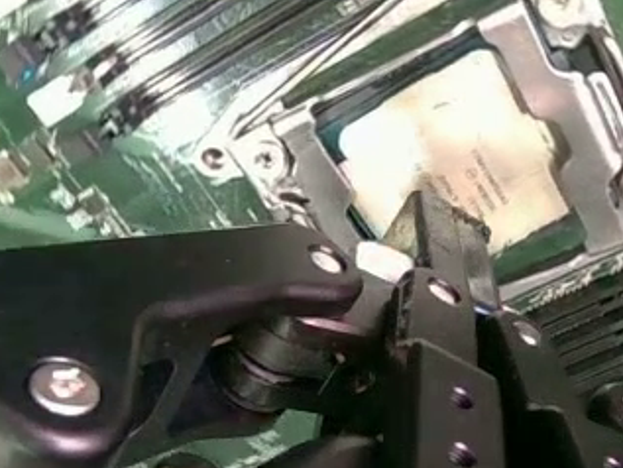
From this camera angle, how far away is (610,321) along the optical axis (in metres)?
0.190

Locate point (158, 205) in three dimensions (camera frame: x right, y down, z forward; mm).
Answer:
(-36, -7, 192)

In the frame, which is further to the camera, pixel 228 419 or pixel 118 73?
pixel 118 73

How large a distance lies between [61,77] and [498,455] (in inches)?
4.70

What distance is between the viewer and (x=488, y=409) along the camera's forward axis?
0.094 metres

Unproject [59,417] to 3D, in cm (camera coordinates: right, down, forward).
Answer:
(-2.2, 1.6, 7.0)

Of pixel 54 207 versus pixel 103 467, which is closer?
pixel 103 467

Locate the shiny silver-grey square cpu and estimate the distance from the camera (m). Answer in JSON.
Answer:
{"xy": [482, 148], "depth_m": 0.168}

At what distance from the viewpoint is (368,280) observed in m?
0.129

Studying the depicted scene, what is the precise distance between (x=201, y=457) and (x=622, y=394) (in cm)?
14.0

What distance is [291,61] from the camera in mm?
171

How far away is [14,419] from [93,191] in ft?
0.424

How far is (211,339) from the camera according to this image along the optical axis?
4.01 inches

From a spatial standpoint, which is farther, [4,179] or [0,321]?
[4,179]

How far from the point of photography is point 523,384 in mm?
110

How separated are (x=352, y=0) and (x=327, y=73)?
16mm

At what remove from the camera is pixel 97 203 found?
0.633 ft

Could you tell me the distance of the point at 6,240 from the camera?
0.201 meters
